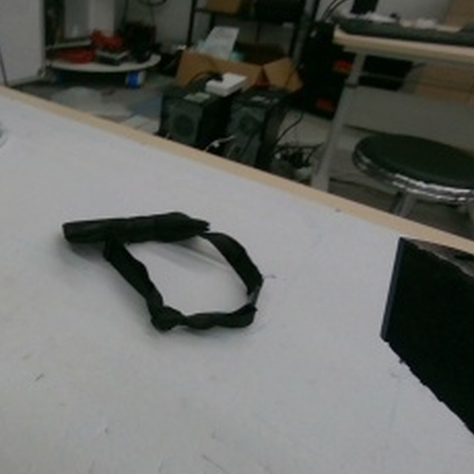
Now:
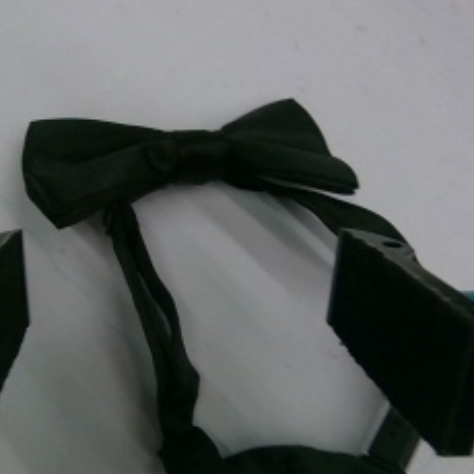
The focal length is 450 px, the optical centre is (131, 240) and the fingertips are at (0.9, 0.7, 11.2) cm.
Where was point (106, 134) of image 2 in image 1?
[98, 220]
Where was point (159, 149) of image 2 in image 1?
[123, 221]
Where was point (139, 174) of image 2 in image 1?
[118, 227]
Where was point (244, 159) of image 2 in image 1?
[162, 224]
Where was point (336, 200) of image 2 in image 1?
[209, 234]
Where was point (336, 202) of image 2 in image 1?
[210, 234]
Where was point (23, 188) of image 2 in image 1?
[62, 250]
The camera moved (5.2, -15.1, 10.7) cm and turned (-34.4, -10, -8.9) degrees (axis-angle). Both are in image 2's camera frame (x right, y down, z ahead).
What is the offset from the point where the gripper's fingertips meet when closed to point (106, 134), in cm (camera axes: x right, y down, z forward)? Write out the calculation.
Match in image 1: (98, 220)
Lens distortion: small
With the camera's turn undone = (98, 220) rotated by (34.4, 10, 8.9) degrees = (211, -98)
Disparity in y = -98 - 134 = -232 px
Pixels from centre = -98 - 240 = -338 px
Depth = (focal length * move down - pixels from centre * move ahead) / disparity = (450 * (-15.1) - (-338) * 10.7) / (-232) = (-6795 - (-3616.6)) / (-232) = -3178.4 / (-232) = 13.7 cm
Right of the camera = (x - centre x) * depth / focal length = (106 - 131) * 13.7 / 450 = -0.8 cm
Down from the camera = (y - centre y) * depth / focal length = (134 - 240) * 13.7 / 450 = -3.2 cm
From the fingertips = (right, down, depth) - fingertips = (-0.8, -3.2, 13.7) - (0.9, 0.7, 11.2) = (-1.7, -3.9, 2.5) cm
Would closing now pinch that exact spot? no
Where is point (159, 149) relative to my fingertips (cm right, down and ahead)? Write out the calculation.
Match in image 1: (123, 221)
Lens distortion: small
With the camera's turn undone = (123, 221) rotated by (34.4, 10, 8.9) degrees = (242, -93)
Disparity in y = -93 - 149 = -242 px
Pixels from centre = -93 - 240 = -333 px
Depth = (focal length * move down - pixels from centre * move ahead) / disparity = (450 * (-15.1) - (-333) * 10.7) / (-242) = (-6795 - (-3563.1)) / (-242) = -3231.9 / (-242) = 13.4 cm
Right of the camera = (x - centre x) * depth / focal length = (159 - 131) * 13.4 / 450 = 0.8 cm
Down from the camera = (y - centre y) * depth / focal length = (149 - 240) * 13.4 / 450 = -2.7 cm
From the fingertips = (right, down, depth) - fingertips = (0.8, -2.7, 13.4) - (0.9, 0.7, 11.2) = (-0.1, -3.4, 2.2) cm
Would closing now pinch that exact spot? no
